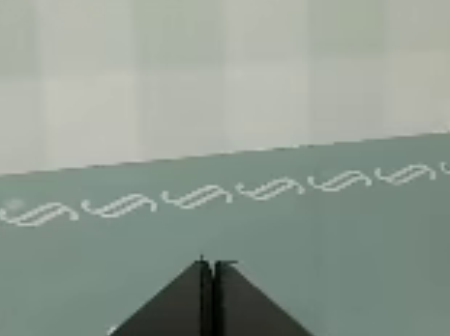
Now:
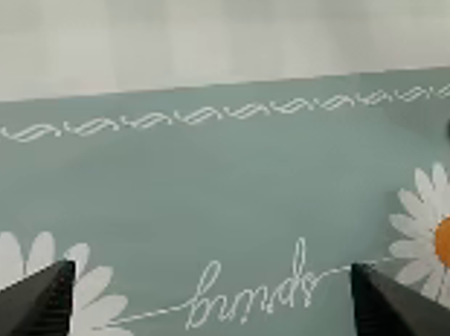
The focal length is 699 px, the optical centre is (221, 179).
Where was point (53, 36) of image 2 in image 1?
[237, 72]
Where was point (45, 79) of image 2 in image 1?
[220, 130]
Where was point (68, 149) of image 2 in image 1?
[239, 217]
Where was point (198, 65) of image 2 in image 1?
[415, 108]
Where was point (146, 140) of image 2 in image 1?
[335, 206]
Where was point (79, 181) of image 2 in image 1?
[249, 256]
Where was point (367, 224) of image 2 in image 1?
out of view
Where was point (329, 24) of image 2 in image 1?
out of view
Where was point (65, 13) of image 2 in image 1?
[255, 40]
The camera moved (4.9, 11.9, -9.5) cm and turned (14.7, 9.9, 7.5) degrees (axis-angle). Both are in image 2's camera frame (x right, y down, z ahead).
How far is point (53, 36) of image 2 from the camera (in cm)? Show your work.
In image 1: (237, 72)
Lens distortion: small
Without the rotation = (237, 72) rotated by (-14.7, -9.9, -7.5) degrees = (113, 259)
Parallax in y = 259 - 36 = 223 px
Pixels from centre = 259 - 179 = 80 px
Depth = (focal length · move down - pixels from centre · move ahead) / parallax = (699 · 11.9 - 80 · (-9.5)) / 223 = (8318.1 - (-760)) / 223 = 9078.1 / 223 = 40.7 cm
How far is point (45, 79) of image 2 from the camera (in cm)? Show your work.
In image 1: (220, 130)
Lens distortion: small
Without the rotation = (220, 130) rotated by (-14.7, -9.9, -7.5) degrees = (102, 320)
Parallax in y = 320 - 79 = 241 px
Pixels from centre = 320 - 179 = 141 px
Depth = (focal length · move down - pixels from centre · move ahead) / parallax = (699 · 11.9 - 141 · (-9.5)) / 241 = (8318.1 - (-1339.5)) / 241 = 9657.6 / 241 = 40.1 cm
